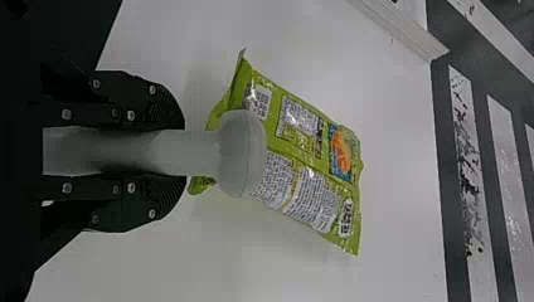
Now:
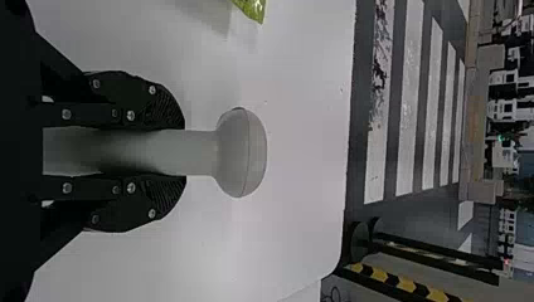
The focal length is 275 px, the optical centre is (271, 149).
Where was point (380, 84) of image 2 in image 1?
[473, 201]
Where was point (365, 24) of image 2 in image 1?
[445, 140]
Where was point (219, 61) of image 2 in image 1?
[325, 282]
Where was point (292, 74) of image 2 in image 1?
[386, 274]
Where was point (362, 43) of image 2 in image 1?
[444, 160]
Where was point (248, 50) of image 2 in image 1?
[347, 265]
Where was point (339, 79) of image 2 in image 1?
[432, 265]
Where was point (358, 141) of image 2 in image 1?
[455, 269]
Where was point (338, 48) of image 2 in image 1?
[427, 235]
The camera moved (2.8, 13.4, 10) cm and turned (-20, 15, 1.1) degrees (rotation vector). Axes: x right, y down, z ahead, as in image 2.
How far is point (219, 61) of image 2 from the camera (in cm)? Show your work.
Same point in image 1: (325, 282)
Lens distortion: small
Corrected for the turn = (325, 282) rotated by (20, -15, -1.1) degrees = (251, 175)
Disparity in y = 175 - 61 = 114 px
Pixels from centre = 175 - 149 = 26 px
Depth = (focal length * move down - pixels from centre * move ahead) / disparity = (275 * 13.4 - 26 * 10) / 114 = (3685 - 260) / 114 = 3425 / 114 = 30.0 cm
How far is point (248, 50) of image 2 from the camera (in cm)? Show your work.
Same point in image 1: (347, 265)
Lens distortion: small
Corrected for the turn = (347, 265) rotated by (20, -15, -1.1) degrees = (271, 160)
Disparity in y = 160 - 50 = 110 px
Pixels from centre = 160 - 149 = 11 px
Depth = (focal length * move down - pixels from centre * move ahead) / disparity = (275 * 13.4 - 11 * 10) / 110 = (3685 - 110) / 110 = 3575 / 110 = 32.5 cm
